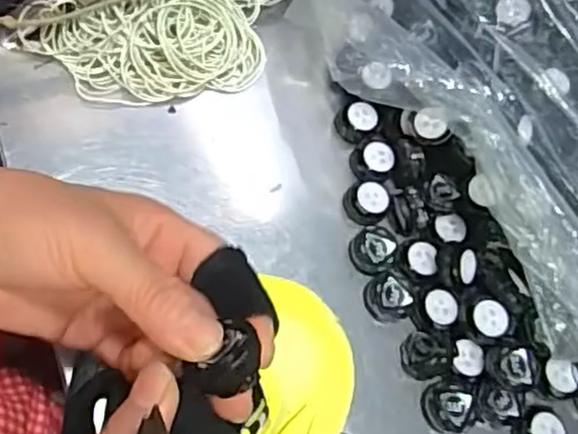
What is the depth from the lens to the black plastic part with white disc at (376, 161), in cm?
43.8
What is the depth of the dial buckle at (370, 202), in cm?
42.6
